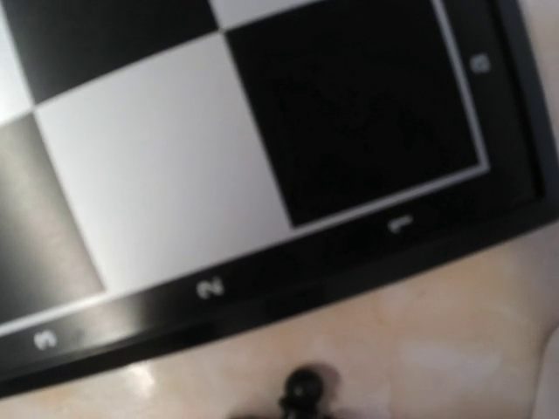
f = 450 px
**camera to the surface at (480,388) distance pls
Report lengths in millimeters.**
93

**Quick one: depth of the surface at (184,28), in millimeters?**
62

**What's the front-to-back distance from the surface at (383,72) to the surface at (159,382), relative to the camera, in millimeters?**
27

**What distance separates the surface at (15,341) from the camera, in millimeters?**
71

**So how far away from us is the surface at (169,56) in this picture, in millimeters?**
62

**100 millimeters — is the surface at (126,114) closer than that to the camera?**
yes

